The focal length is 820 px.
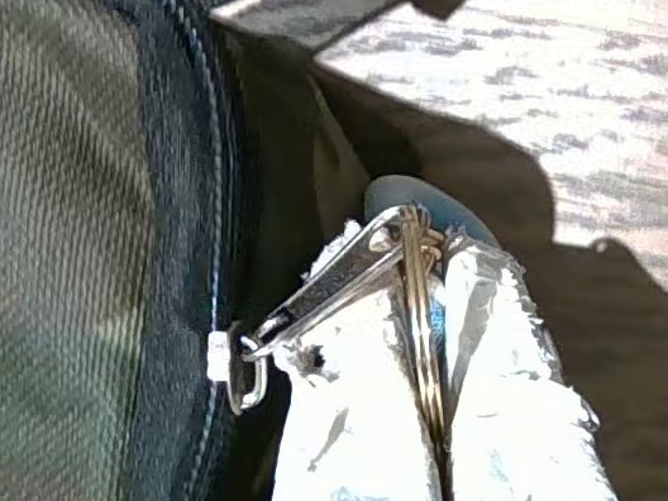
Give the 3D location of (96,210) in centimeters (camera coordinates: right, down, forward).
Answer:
(-2.8, -0.5, 9.8)

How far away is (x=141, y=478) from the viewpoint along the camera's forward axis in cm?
10.0

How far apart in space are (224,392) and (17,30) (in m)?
0.049

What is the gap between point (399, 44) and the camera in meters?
0.255

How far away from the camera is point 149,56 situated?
3.81 inches

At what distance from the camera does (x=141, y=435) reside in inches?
3.93

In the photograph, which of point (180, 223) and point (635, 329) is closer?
point (180, 223)

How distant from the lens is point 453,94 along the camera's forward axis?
0.819 feet

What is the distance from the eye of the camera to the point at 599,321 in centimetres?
23.8

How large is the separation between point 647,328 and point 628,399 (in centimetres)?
2.2

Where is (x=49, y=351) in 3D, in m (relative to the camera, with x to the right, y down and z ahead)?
(-0.035, 0.013, 0.102)

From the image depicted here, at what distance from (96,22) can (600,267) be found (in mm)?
177

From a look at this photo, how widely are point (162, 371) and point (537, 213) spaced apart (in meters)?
0.167

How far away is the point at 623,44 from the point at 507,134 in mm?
40

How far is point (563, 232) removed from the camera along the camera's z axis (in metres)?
0.240

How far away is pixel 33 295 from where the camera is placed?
0.331 feet

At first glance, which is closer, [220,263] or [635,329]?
[220,263]

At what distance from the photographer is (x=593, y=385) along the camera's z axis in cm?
23.8

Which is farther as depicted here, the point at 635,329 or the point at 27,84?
the point at 635,329

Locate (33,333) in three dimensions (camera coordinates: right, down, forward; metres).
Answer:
(-0.037, 0.010, 0.102)

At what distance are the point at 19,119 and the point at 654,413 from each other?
198 mm
